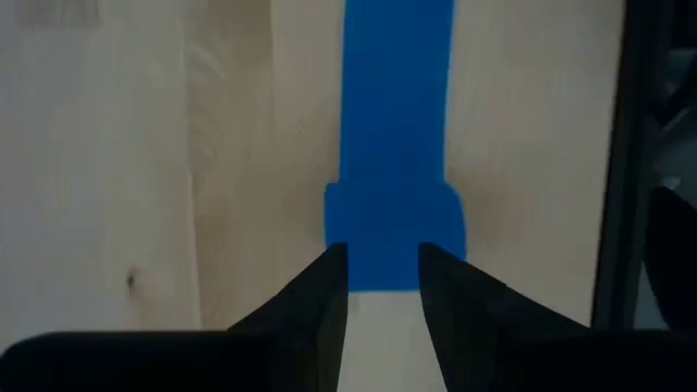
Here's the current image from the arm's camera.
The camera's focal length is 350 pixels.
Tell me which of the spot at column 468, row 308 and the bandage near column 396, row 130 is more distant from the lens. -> the bandage near column 396, row 130
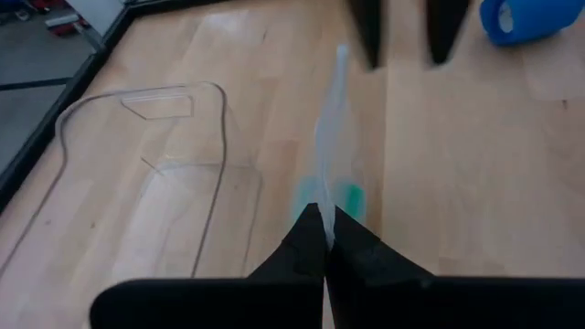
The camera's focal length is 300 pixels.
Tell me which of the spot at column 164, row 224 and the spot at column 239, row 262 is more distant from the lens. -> the spot at column 164, row 224
